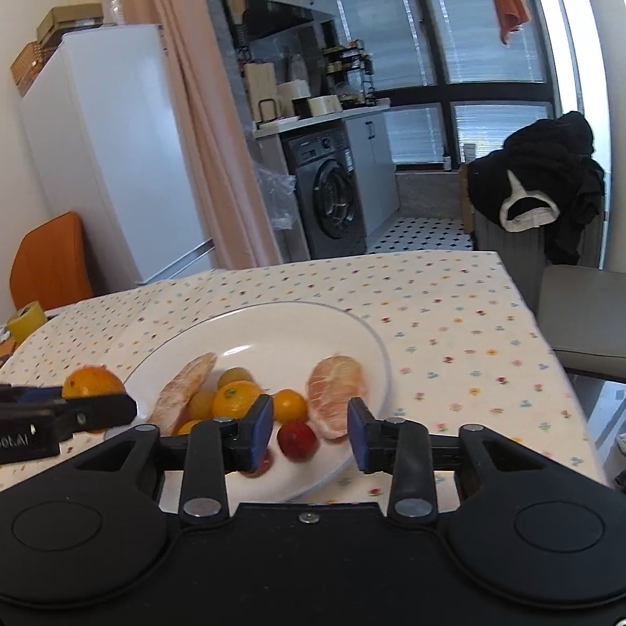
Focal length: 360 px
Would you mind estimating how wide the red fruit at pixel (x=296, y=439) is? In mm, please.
around 23 millimeters

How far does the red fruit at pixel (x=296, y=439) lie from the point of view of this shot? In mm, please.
around 205 millimeters

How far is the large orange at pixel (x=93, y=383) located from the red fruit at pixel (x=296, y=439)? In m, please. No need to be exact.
around 0.12 meters

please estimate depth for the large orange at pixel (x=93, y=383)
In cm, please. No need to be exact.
around 17 centimeters

